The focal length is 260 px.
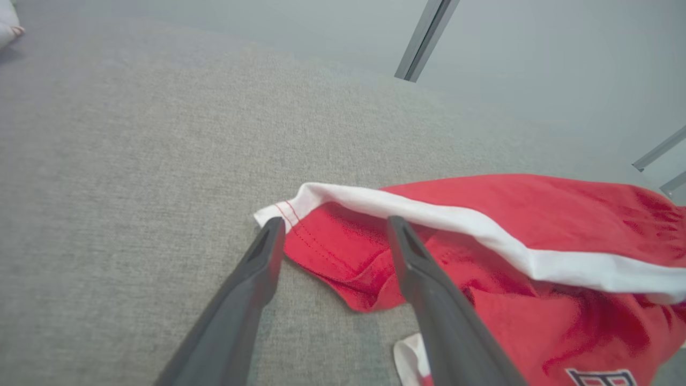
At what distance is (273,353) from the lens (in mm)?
111

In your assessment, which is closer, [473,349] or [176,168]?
[473,349]

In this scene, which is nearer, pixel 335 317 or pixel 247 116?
pixel 335 317

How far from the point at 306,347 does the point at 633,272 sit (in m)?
0.179

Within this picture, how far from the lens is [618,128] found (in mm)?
816

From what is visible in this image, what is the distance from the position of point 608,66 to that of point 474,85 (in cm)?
36.6

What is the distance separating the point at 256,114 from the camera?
0.195 metres

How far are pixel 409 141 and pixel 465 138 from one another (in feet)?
0.280

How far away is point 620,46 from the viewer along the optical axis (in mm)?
617

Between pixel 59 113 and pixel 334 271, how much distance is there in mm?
187

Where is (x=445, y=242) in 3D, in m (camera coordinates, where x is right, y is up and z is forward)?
(0.056, -0.020, 0.144)

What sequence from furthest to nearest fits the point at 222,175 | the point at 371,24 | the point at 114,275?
the point at 371,24
the point at 222,175
the point at 114,275

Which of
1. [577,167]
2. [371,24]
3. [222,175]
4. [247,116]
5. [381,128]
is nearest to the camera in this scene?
[222,175]

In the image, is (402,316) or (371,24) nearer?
(402,316)

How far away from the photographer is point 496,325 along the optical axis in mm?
121

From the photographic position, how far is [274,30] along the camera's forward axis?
0.540m

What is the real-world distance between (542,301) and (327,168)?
147 millimetres

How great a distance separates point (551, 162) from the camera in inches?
12.84

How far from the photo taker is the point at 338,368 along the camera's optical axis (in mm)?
115

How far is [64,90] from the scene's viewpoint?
0.516ft

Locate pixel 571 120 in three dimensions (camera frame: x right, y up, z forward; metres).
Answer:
(0.708, 0.265, 0.789)

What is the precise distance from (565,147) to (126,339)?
522 mm

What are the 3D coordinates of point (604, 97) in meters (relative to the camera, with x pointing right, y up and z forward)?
(0.764, 0.319, 0.728)
